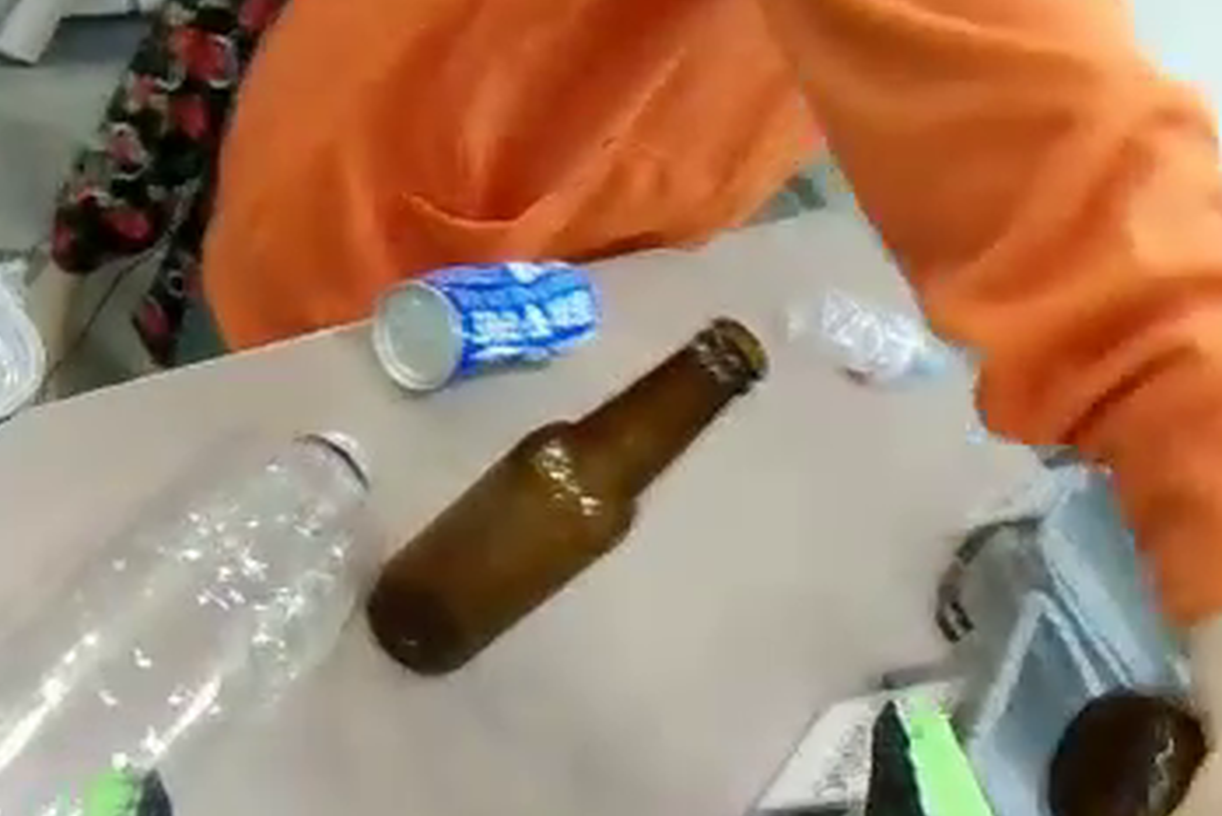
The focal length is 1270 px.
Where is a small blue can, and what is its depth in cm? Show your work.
Position in the image: (467, 320)
Opposite edges: (471, 269), (495, 364)
Apparent span = sqrt((495 - 471)^2 + (364 - 269)^2) = 98 px
Physical span: about 4.9 cm
Depth = focal length * physical span / apparent span = 1270 * 4.9 / 98 = 63.5 cm
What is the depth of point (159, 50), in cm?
123.1
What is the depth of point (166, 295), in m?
1.531
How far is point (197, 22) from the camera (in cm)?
119.1
